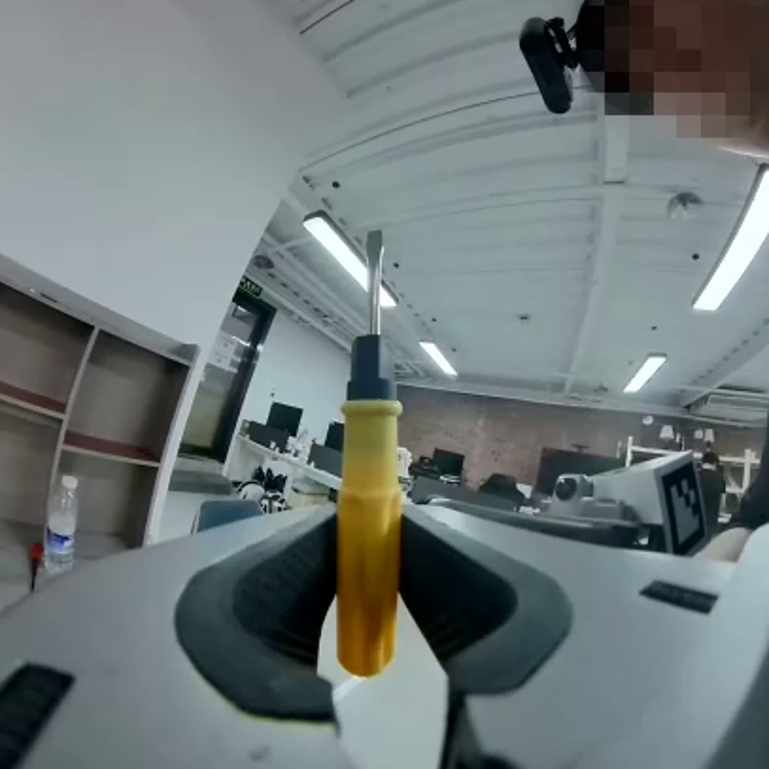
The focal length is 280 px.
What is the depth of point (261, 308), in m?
3.985
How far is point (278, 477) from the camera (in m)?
3.703
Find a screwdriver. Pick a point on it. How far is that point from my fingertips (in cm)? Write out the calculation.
Where the fingertips would meet: at (385, 502), depth ≈ 11.0 cm
Screwdriver: at (367, 509), depth ≈ 9.0 cm
Ahead = object depth − fingertip depth = 9.0 − 11.0 = -2.0 cm
Right of the fingertips ≈ -0.7 cm
Down from the fingertips ≈ -0.7 cm
Total distance = √(ahead² + right² + down²) = √((-2.0)² + (-0.7)² + (-0.7)²) = 2.2 cm
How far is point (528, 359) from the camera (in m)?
3.939
